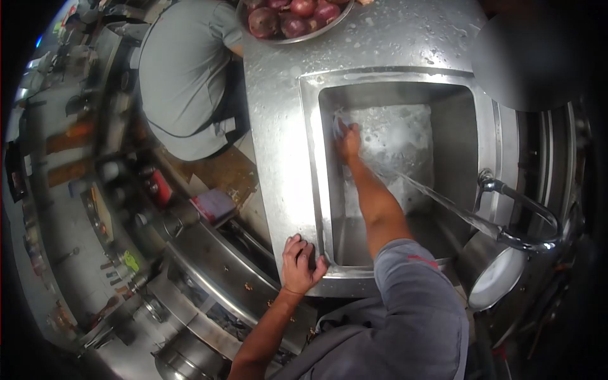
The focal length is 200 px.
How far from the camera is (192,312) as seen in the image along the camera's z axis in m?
0.945

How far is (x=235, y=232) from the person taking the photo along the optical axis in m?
1.253

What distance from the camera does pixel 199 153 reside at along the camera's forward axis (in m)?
0.576

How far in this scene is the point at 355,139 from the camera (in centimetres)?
56.9

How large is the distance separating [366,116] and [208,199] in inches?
47.60

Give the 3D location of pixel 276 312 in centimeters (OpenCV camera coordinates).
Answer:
(-5.5, 29.1, 39.1)

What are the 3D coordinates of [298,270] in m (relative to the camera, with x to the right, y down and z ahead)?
(-0.004, 0.181, 0.407)

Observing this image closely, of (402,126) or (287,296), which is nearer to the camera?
(287,296)

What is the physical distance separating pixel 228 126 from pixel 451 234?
0.761m

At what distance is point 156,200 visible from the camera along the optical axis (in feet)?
4.741

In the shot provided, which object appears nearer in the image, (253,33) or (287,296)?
(253,33)

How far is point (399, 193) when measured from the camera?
650 mm

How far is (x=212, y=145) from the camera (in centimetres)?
58.1

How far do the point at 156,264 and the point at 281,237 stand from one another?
3.296 ft

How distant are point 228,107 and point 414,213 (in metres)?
0.747

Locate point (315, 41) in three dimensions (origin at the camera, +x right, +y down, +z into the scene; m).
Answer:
(0.032, -0.302, 0.313)

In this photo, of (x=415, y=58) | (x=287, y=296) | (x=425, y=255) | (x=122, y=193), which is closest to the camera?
(x=425, y=255)

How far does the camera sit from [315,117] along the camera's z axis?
14.51 inches

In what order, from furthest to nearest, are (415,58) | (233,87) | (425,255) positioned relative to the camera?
(233,87), (415,58), (425,255)

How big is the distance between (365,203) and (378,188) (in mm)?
44

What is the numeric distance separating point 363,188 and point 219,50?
1.987 ft

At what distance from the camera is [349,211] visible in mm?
724

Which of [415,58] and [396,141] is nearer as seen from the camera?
[415,58]
